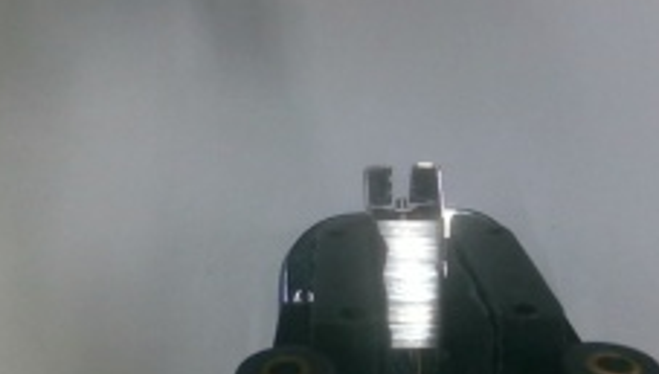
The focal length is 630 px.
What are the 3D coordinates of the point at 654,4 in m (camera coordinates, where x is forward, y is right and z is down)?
(0.200, 0.103, -0.058)

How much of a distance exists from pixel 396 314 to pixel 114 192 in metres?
0.112

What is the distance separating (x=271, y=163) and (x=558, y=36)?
98 millimetres

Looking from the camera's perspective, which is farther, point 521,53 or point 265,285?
point 521,53

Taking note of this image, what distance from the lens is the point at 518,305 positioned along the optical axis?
0.075 m

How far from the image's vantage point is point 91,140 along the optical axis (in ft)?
0.620

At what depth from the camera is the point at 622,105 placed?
17.9 centimetres

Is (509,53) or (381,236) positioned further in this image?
(509,53)

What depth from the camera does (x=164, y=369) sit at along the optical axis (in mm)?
148

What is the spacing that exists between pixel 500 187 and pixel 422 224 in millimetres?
75

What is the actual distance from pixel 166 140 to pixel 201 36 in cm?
4.2

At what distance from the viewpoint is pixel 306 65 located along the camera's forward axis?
0.198 metres

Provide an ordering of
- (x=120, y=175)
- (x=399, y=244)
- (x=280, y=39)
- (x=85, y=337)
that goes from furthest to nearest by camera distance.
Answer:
(x=280, y=39)
(x=120, y=175)
(x=85, y=337)
(x=399, y=244)

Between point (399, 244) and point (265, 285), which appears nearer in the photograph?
point (399, 244)

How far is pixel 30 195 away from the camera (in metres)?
0.180

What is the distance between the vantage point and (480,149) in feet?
0.574

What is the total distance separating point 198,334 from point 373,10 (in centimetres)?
11.9

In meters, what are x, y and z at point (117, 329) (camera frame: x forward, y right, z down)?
(0.155, -0.052, 0.035)

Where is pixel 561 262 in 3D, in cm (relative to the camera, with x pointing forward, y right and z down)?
(15.4, 5.8, 1.9)

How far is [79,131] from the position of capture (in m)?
0.191

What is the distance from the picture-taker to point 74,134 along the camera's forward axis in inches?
7.50

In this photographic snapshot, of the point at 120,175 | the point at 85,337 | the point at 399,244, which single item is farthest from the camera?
the point at 120,175

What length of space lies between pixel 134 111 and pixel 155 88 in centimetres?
1.0
